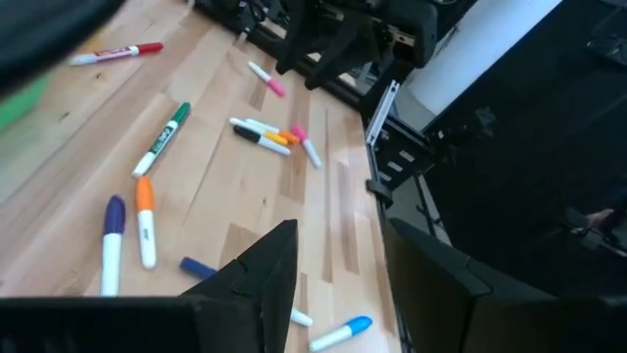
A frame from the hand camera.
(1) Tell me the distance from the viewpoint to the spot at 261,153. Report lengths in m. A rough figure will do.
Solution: 0.44
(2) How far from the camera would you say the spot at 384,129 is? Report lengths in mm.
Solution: 777
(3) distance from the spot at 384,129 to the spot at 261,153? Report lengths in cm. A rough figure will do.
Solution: 43
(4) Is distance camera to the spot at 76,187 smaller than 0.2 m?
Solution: Nope
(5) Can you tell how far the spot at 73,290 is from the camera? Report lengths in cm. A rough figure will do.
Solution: 22
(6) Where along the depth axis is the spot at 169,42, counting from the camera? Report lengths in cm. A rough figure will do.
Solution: 48
